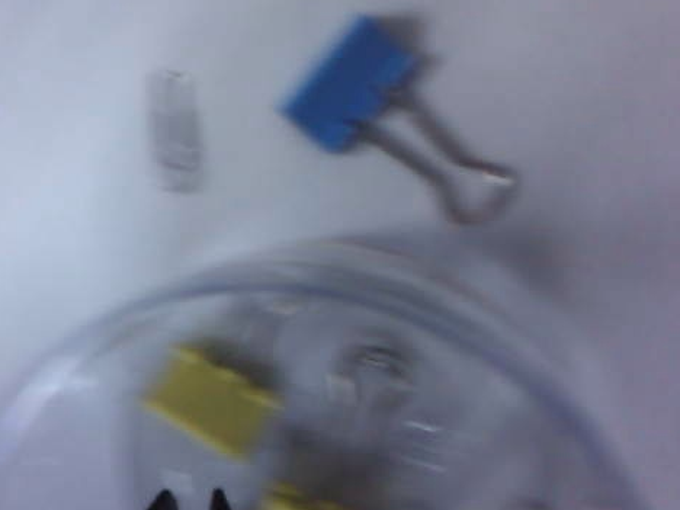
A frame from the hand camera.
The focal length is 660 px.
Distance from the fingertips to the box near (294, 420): 2.3 in.
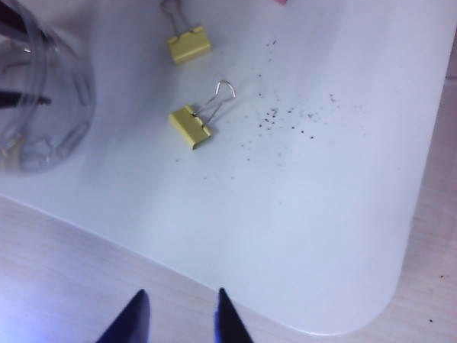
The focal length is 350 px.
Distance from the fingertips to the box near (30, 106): 7.8 in.
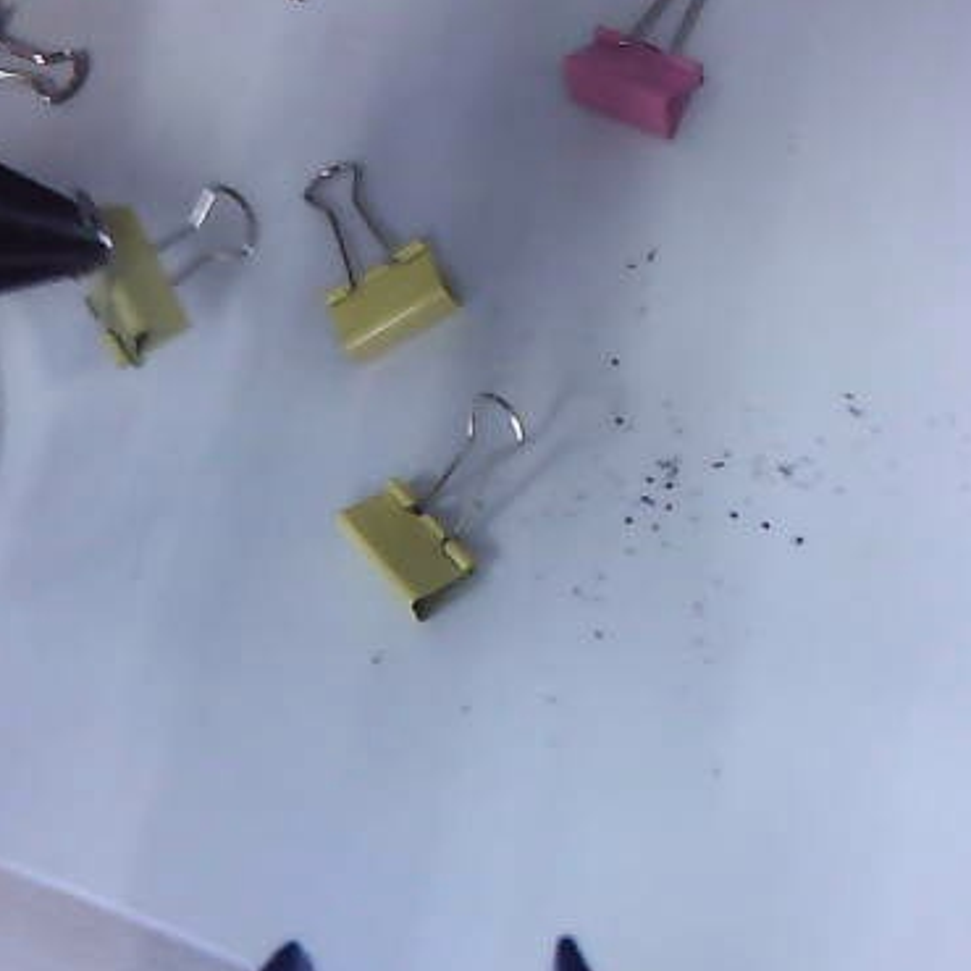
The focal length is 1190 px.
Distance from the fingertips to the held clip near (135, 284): 6.1 in.
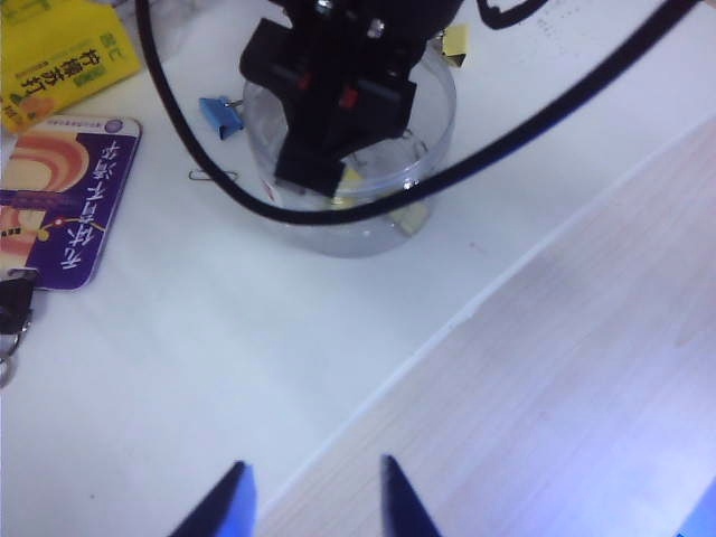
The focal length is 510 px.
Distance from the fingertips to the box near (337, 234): 7.4 in.
